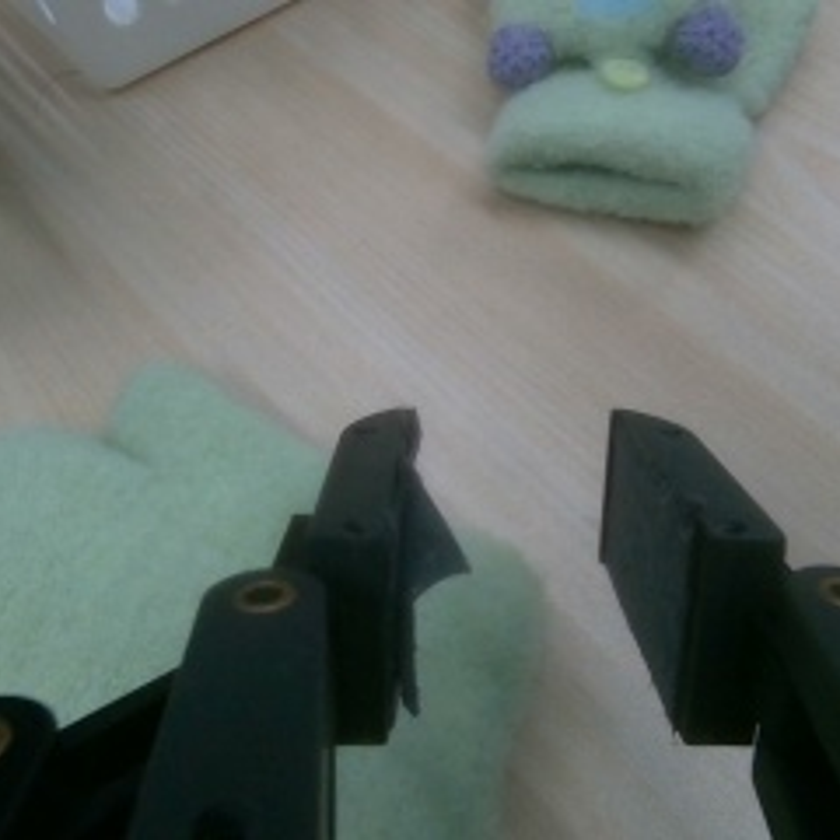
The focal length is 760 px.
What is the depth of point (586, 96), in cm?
17.3
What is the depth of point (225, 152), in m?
0.195
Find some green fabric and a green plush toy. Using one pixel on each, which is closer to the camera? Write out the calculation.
Green fabric: pixel (68, 533), depth ≈ 12.1 cm
Green plush toy: pixel (638, 78), depth ≈ 17.6 cm
Comparison: 12.1 < 17.6
Closer: green fabric
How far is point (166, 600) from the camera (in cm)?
10.8
